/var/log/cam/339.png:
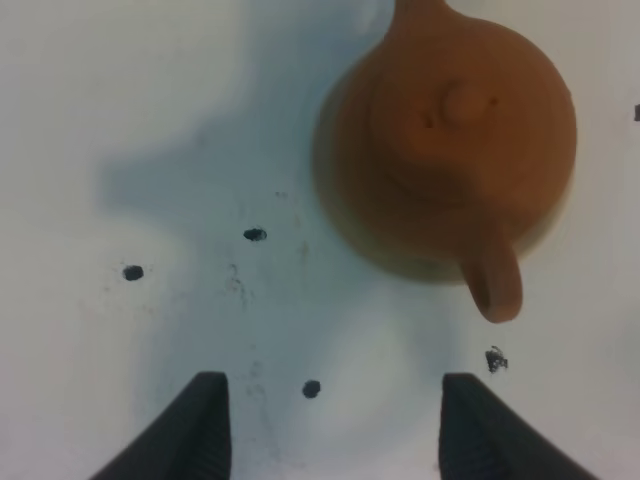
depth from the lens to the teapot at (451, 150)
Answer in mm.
~196 millimetres

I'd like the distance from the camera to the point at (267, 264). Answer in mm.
~264 millimetres

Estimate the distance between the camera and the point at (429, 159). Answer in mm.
~198 millimetres

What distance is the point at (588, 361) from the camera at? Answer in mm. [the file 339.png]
~251 millimetres

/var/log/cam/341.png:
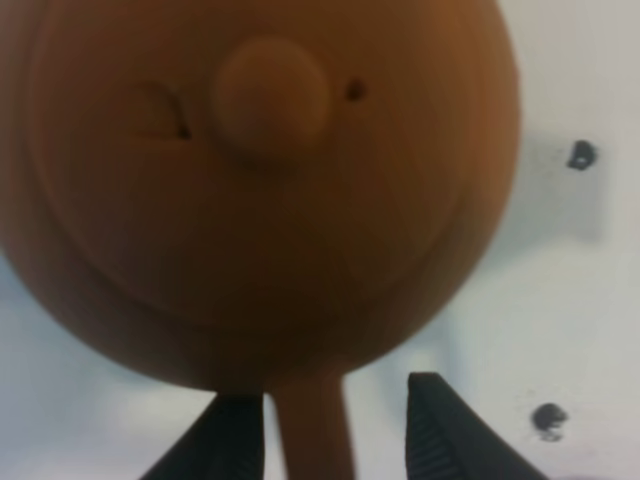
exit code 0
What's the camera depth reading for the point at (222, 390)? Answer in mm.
~102 millimetres

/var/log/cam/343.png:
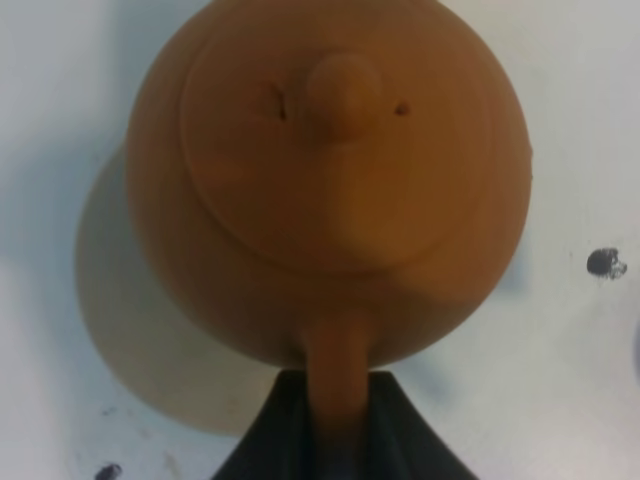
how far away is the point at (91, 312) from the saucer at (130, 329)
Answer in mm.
~15 millimetres

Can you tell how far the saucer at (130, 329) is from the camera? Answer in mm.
~199 millimetres

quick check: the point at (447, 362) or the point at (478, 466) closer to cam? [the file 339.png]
the point at (478, 466)

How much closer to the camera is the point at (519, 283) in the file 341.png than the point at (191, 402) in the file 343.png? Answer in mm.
43 millimetres

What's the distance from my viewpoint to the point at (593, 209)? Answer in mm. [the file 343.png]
~186 millimetres

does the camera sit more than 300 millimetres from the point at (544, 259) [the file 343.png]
nope

